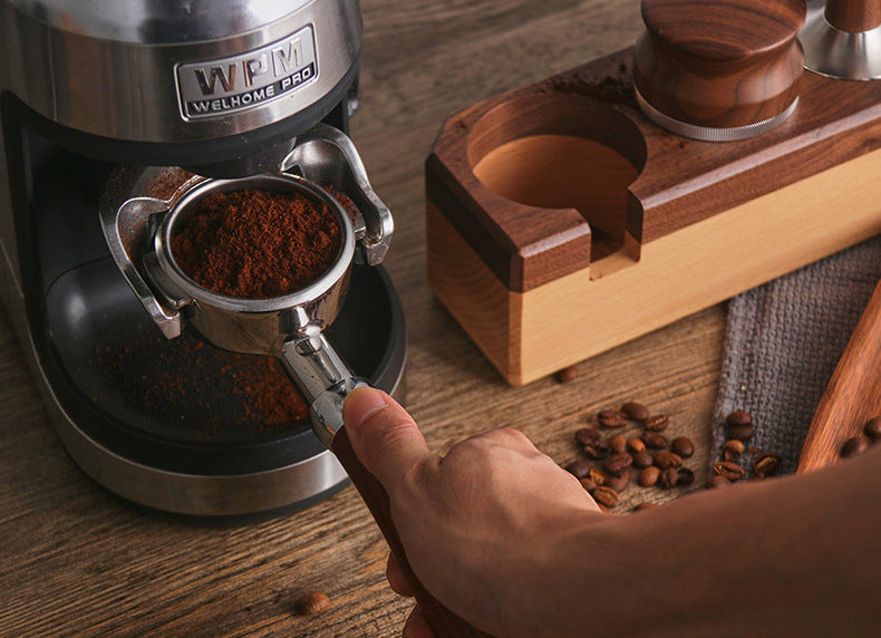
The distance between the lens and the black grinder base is 62.9 centimetres.
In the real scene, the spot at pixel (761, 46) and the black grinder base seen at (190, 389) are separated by 24.6 centimetres, point to point.
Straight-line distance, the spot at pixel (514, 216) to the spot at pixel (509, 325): 4.5 centimetres.
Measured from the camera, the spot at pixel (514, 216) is 63.2 centimetres away.
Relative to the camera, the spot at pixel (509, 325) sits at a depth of 65.1 centimetres.
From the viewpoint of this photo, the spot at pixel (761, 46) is 62.6 centimetres away.
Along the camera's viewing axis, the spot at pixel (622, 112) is 67.4 centimetres out.
